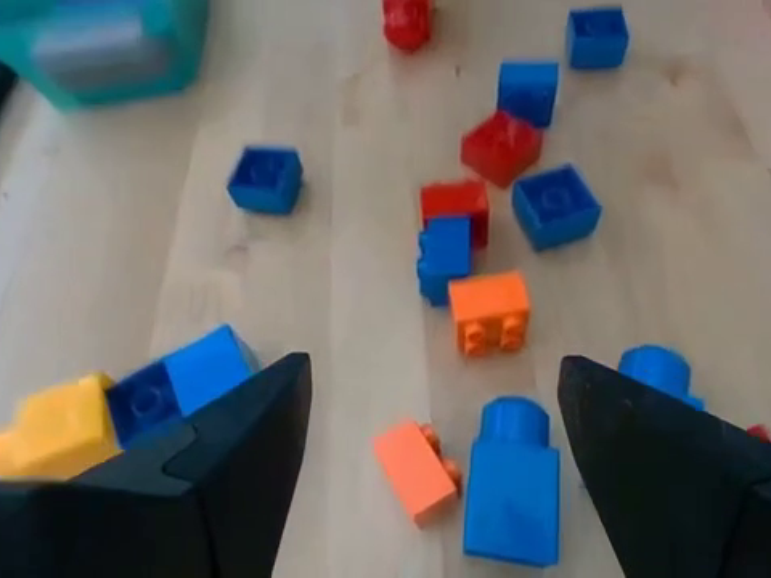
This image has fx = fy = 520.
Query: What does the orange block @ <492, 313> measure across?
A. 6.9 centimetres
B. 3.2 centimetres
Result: B
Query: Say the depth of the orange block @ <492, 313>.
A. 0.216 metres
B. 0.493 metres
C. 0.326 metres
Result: A
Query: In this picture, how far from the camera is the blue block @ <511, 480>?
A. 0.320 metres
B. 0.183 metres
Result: B
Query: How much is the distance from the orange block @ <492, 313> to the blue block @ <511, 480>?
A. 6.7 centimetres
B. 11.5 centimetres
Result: A
